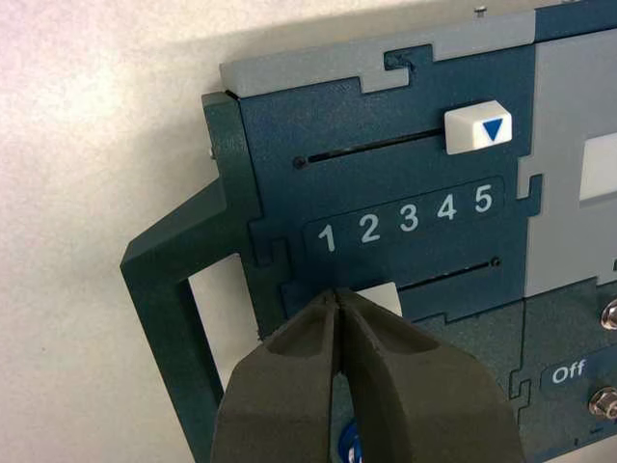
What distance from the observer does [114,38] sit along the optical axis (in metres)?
0.183

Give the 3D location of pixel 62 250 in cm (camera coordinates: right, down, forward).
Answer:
(-12.3, 0.9, 20.8)

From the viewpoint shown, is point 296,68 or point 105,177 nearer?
point 296,68

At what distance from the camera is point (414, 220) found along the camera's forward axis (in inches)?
5.85

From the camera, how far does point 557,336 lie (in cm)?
18.8

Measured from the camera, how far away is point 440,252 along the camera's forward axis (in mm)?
156

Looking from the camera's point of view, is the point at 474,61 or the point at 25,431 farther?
the point at 25,431

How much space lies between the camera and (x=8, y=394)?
0.227m

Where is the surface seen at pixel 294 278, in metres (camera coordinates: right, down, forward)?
(-0.005, 0.016, 0.145)

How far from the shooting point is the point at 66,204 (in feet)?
0.659

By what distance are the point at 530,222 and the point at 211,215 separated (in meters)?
0.121

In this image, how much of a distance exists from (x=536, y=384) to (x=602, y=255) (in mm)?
68

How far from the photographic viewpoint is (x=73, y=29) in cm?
17.8

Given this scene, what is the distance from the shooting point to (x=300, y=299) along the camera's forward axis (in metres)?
0.148

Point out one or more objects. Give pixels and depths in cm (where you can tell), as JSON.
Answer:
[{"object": "printed digits", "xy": [406, 217], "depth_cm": 14.7}, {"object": "bottom slider", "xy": [381, 298]}]

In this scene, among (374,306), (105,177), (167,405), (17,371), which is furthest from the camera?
(167,405)

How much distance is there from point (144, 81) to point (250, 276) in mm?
113

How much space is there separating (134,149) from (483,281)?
16.8cm
